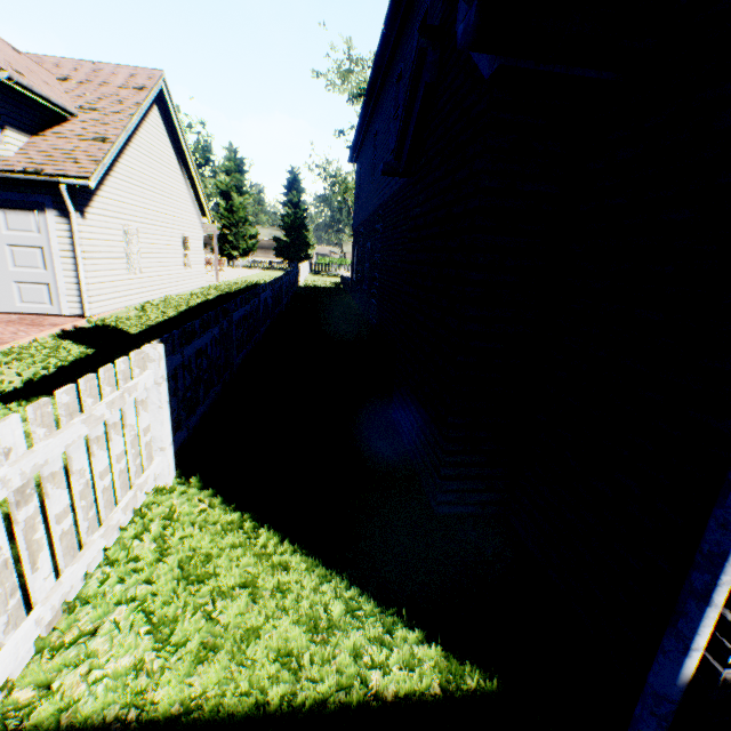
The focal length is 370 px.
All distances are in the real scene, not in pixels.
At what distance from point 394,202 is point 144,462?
7.37m

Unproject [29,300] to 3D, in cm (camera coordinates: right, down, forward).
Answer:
(-908, -174, 987)

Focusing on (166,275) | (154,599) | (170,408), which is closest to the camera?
(154,599)

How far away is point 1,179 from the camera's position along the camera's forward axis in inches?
344

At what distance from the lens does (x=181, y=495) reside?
3.26 meters

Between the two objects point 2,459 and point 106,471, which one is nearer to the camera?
point 2,459

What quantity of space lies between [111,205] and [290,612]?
12.7 metres

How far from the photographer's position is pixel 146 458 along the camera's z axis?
3.05 m

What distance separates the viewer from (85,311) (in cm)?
993

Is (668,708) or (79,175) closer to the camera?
(668,708)

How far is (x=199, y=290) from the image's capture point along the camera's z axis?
17734 mm

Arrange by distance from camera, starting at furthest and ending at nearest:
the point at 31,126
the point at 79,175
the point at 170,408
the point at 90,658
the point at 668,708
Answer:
the point at 31,126
the point at 79,175
the point at 170,408
the point at 90,658
the point at 668,708

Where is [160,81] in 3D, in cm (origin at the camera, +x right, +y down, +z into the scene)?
(-706, -977, 1259)

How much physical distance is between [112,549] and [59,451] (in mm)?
1099

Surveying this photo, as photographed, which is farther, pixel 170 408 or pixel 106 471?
pixel 170 408

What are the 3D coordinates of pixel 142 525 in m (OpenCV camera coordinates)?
(-1.79, 1.28, 2.93)

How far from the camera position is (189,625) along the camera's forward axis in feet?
7.04

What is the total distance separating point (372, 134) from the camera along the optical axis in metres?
12.6

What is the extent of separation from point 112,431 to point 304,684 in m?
1.97

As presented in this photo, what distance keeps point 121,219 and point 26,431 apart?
32.0 feet

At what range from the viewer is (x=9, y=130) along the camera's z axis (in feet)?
29.4

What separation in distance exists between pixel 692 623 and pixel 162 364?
3.56 metres

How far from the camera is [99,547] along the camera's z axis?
234cm
